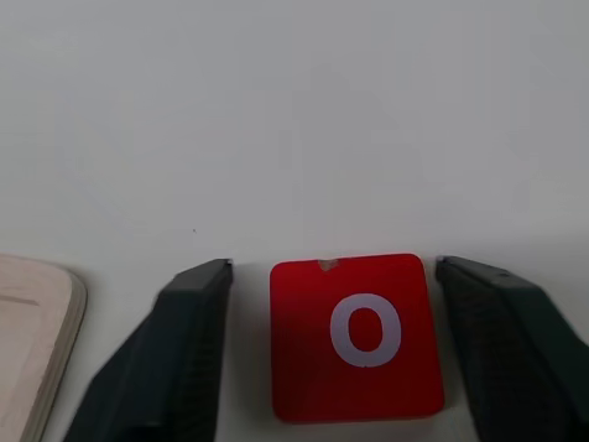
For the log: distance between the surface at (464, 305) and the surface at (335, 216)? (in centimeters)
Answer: approx 3.9 centimeters
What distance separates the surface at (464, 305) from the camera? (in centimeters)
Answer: The depth is 9.2 centimeters.
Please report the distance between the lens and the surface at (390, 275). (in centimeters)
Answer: Estimated at 10.8 centimeters.
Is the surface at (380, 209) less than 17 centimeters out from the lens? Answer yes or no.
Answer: yes
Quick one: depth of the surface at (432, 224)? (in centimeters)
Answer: About 11.7 centimeters from the camera.
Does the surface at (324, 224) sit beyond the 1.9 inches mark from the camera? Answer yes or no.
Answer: yes
